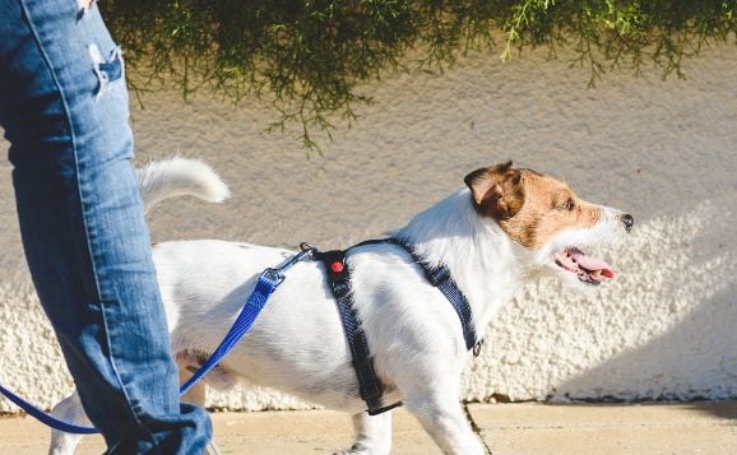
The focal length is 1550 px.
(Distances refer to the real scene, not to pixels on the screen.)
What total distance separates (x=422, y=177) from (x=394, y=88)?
0.30 metres

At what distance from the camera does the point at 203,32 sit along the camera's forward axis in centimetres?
479

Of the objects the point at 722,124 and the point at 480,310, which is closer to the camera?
the point at 480,310

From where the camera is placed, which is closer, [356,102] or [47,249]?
[47,249]

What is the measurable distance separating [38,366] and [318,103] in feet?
4.06

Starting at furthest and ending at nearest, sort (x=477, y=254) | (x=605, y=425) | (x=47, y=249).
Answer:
(x=605, y=425) > (x=477, y=254) > (x=47, y=249)

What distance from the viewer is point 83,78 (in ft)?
9.05

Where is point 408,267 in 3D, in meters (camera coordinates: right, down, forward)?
(0.10, 0.10, 4.00)

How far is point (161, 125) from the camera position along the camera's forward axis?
4.91 meters

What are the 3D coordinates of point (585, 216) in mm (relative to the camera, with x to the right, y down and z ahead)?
(587, -31, 4193)

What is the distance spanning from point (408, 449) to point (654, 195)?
46.6 inches

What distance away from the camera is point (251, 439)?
15.6 feet

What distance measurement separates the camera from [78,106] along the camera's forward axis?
2754 mm

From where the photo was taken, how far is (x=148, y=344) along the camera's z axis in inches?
114

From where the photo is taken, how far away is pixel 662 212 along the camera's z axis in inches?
198

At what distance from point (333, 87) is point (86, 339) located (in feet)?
7.11

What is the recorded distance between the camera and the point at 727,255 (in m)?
5.06

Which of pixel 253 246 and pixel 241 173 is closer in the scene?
pixel 253 246

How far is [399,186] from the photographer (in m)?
4.97

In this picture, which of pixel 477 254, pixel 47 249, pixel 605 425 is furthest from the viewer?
pixel 605 425

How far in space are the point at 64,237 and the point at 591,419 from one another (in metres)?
2.52

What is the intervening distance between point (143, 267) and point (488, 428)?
7.02 feet

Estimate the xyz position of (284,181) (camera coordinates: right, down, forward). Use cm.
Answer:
(-27, -15, 495)
